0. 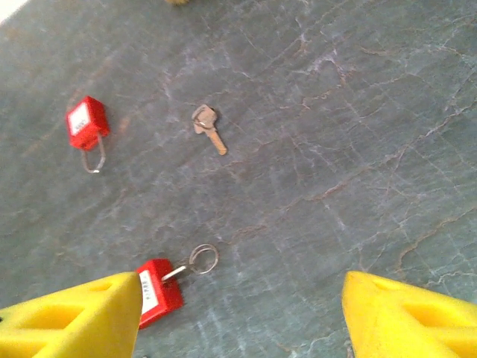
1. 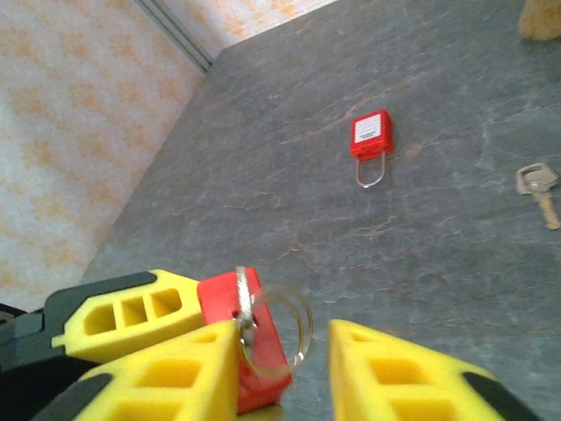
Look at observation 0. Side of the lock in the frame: left.
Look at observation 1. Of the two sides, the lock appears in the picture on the right.
